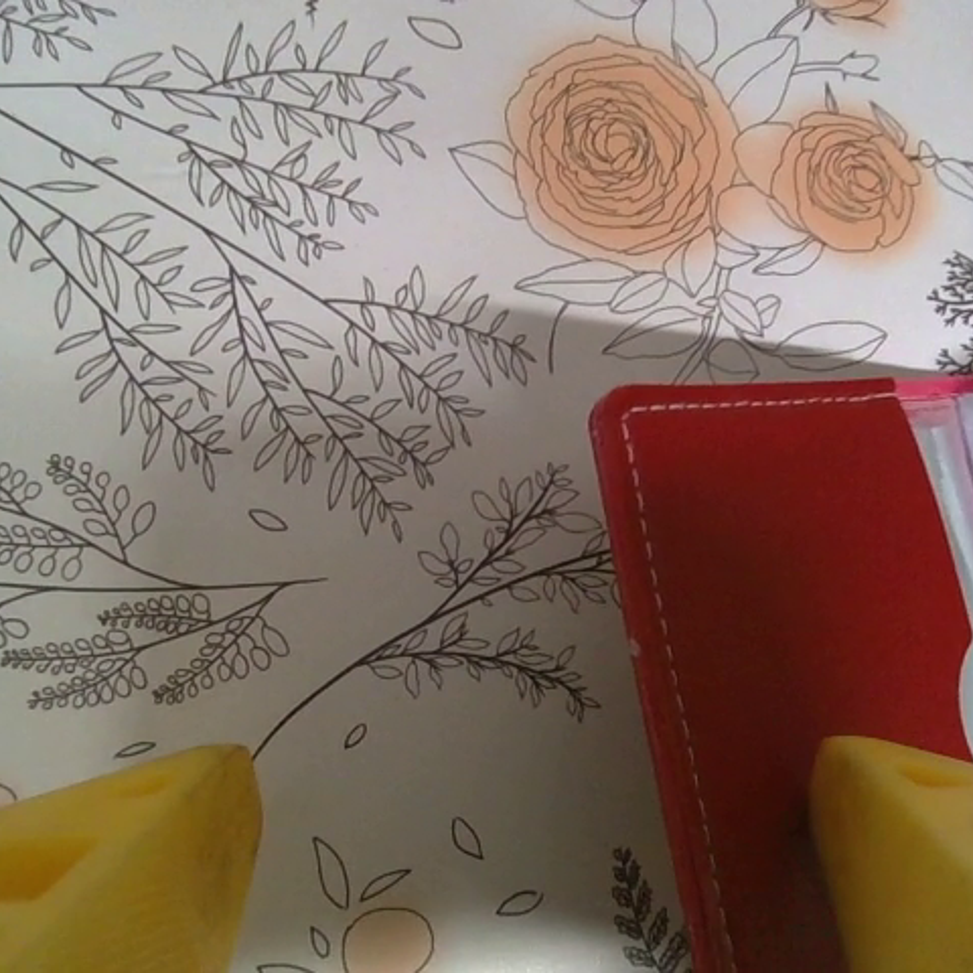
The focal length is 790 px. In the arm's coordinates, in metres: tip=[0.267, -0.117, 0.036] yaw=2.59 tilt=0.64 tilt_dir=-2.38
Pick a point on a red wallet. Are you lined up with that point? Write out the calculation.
Red wallet: at (793, 599)
Where the gripper would land, going straight down: (504, 745)
Error right in the picture ≈ 0.038 m
Error up in the picture ≈ 0.020 m
Picture right, in the arm's axes = (cos(yaw), sin(yaw)) = (cos(2.59), sin(2.59)) = (-0.852, 0.524)
Picture up, in the arm's axes = (-sin(yaw), cos(yaw)) = (-0.524, -0.852)
Move = error right * picture right + error up * picture up = 0.038 * (-0.852, 0.524) + 0.020 * (-0.524, -0.852) = (-0.043, 0.003) m
Target = tip + move = (0.267, -0.117) + (-0.043, 0.003) = (0.224, -0.114) m
Distance to move = sqrt((-0.043)^2 + 0.003^2) = 0.043 m
Lined up (within 0.02 m)? 0.043 >= 0.02, so no
